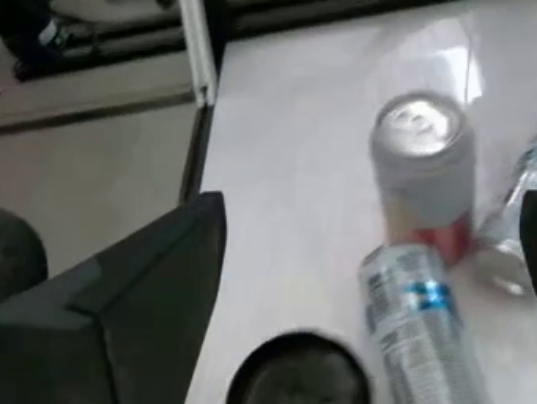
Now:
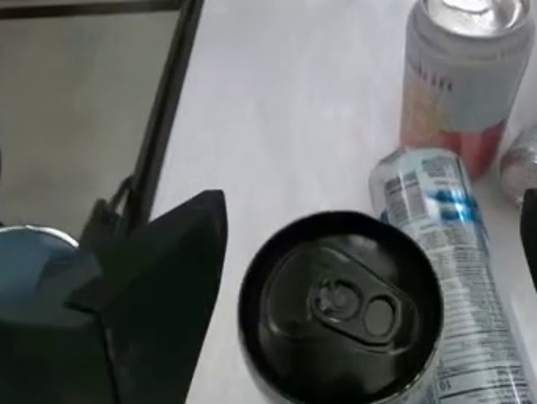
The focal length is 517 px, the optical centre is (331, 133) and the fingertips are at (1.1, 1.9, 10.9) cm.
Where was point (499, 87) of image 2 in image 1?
[455, 188]
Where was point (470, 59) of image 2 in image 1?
[418, 172]
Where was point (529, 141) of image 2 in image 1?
[491, 229]
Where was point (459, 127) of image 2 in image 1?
[427, 224]
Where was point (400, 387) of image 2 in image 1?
out of view
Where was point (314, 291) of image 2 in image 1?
[279, 400]
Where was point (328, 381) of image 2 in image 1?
out of view
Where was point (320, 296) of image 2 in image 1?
[285, 403]
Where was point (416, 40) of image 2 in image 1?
[374, 160]
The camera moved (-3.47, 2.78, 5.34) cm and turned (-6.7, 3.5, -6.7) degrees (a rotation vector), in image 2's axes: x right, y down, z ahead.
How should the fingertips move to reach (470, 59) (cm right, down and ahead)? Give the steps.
Same point in image 1: (418, 172)
Lens distortion: small
Corrected for the turn = (418, 172) rotated by (6.7, -3.5, 6.7) degrees = (384, 119)
Shift in x = 384 - 470 = -86 px
Pixels from centre = 384 - 331 = 53 px
Depth = (focal length · move right - pixels from centre · move ahead) / shift = (517 · (-3.47) - 53 · 5.34) / (-86) = (-1793.99 - 283.02) / (-86) = -2077.01 / (-86) = 24.2 cm
Right of the camera = (x - centre x) · depth / focal length = (470 - 331) · 24.2 / 517 = 6.5 cm
Down from the camera = (y - centre y) · depth / focal length = (59 - 133) · 24.2 / 517 = -3.5 cm
From the fingertips = (right, down, depth) - fingertips = (6.5, -3.5, 24.2) - (1.1, 1.9, 10.9) = (5.4, -5.4, 13.3) cm
If I closed now, would that point be between the fingertips? no
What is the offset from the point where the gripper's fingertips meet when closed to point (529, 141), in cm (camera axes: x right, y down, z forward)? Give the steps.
Same point in image 1: (491, 229)
Lens distortion: small
Corrected for the turn = (491, 229) rotated by (6.7, -3.5, 6.7) degrees = (446, 182)
Shift in x = 446 - 529 = -83 px
Pixels from centre = 446 - 331 = 115 px
Depth = (focal length · move right - pixels from centre · move ahead) / shift = (517 · (-3.47) - 115 · 5.34) / (-83) = (-1793.99 - 614.1) / (-83) = -2408.09 / (-83) = 29.0 cm
Right of the camera = (x - centre x) · depth / focal length = (529 - 331) · 29.0 / 517 = 11.1 cm
Down from the camera = (y - centre y) · depth / focal length = (141 - 133) · 29.0 / 517 = 0.4 cm
From the fingertips = (right, down, depth) - fingertips = (11.1, 0.4, 29.0) - (1.1, 1.9, 10.9) = (10.0, -1.5, 18.1) cm
If I closed now, would that point be between the fingertips? no
